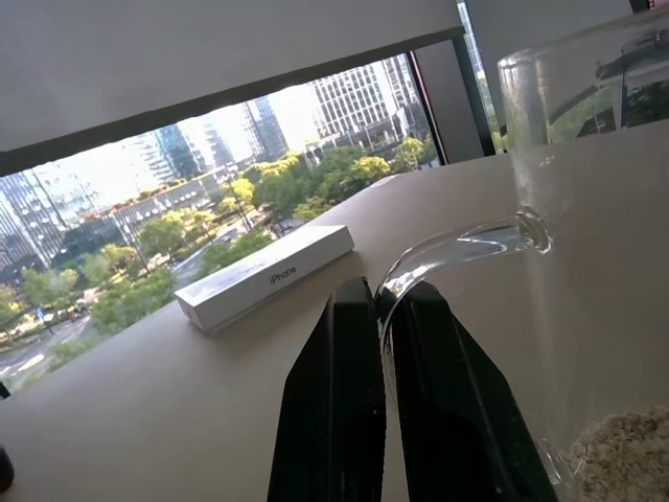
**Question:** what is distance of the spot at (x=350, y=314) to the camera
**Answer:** 7.6 centimeters

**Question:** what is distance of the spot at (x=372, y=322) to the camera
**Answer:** 7.4 centimeters

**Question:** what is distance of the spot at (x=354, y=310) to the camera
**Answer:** 7.7 centimeters

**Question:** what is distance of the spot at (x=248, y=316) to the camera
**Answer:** 36.3 centimeters

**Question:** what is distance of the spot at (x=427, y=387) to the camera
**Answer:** 6.4 centimeters

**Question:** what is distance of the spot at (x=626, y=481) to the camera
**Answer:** 11.0 centimeters

